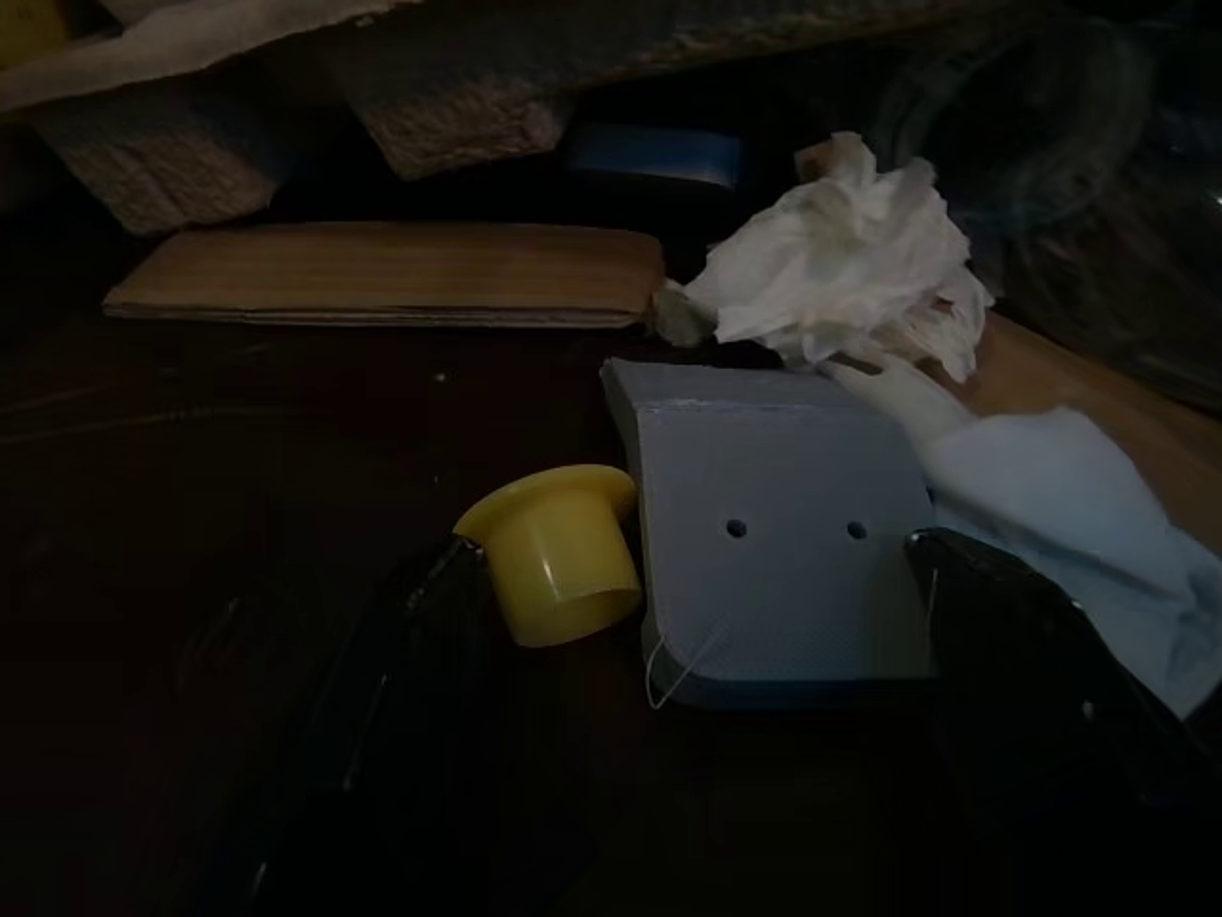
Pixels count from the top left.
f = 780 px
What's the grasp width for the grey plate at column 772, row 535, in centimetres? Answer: Approximately 4.5cm.
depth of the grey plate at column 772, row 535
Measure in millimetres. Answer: It's about 115mm away.
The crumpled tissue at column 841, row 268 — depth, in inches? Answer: I'd say 6.3in.
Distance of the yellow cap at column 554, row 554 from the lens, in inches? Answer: It's roughly 4.3in from the lens.
